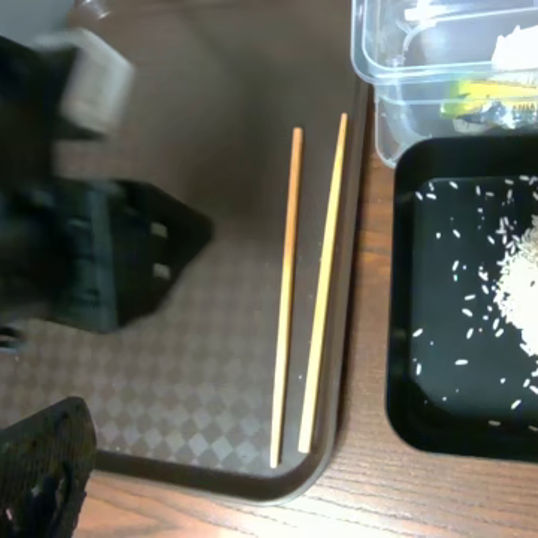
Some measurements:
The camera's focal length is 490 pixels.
How far is the fingertip position from the thin wooden chopstick located at (308, 417)? 22.4 centimetres.
Teleop check — nudging the hand 10 centimetres forward, would it still be short of the shallow black rectangular tray located at (444, 401)? Yes.
What offset, measured in the gripper's frame, separates the fingertips from the dark brown plastic serving tray located at (242, 62)? Left: 7.1 centimetres, up: 5.9 centimetres and forward: 36.3 centimetres.
How far should the hand move laterally to line up with the shallow black rectangular tray located at (444, 401)? Right: 7.2 centimetres.
